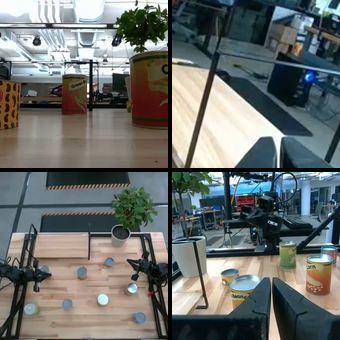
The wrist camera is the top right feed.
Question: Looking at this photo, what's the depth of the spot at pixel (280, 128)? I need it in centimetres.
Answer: 296.8 centimetres

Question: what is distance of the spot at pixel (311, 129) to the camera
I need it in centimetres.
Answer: 316.3 centimetres

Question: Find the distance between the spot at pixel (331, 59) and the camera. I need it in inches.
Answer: 153.9 inches

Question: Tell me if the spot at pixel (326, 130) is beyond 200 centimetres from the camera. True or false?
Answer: true

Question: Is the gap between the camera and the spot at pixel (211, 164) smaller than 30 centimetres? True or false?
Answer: false

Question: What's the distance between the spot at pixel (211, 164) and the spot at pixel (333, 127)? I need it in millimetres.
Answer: 3141 millimetres

